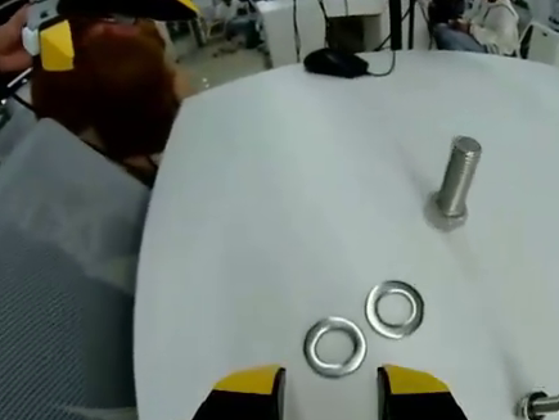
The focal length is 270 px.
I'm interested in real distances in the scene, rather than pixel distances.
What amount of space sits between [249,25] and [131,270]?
434.5cm

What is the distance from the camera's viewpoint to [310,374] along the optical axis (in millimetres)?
131

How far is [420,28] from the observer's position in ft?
5.247

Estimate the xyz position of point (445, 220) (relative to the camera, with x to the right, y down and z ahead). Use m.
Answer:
(0.118, 0.004, 0.170)

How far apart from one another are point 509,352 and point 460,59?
0.539 meters

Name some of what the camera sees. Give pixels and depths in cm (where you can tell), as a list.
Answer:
- washers (336, 347): 13.8 cm
- large bolt (455, 181): 14.4 cm
- small bolt (558, 402)

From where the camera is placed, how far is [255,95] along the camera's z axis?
0.387 m

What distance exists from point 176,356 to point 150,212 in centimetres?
15.6

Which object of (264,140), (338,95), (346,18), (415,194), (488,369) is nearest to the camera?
(488,369)

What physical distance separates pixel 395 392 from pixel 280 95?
0.374 metres

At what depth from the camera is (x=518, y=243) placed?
0.144 meters

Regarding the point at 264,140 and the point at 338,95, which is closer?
the point at 264,140

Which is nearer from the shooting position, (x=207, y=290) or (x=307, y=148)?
(x=207, y=290)

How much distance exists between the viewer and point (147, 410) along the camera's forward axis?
13.3cm

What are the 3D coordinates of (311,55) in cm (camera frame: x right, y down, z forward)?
(4.3, -25.7, 39.9)

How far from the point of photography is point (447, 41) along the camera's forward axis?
1432 millimetres

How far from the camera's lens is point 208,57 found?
3.999 metres

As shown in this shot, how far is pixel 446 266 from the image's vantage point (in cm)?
15.1
